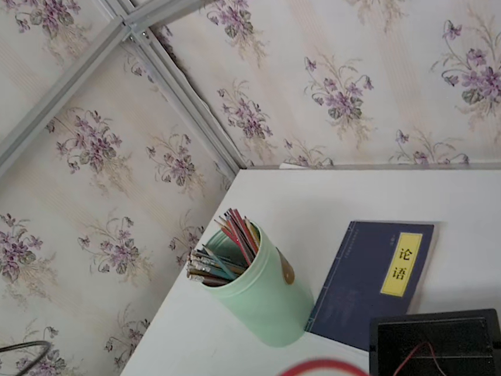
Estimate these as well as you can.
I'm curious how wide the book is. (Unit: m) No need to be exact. 0.12 m
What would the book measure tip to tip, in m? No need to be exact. 0.18 m
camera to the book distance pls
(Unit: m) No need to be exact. 0.54 m
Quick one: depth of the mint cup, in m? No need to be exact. 0.51 m
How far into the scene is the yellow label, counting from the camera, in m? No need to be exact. 0.53 m
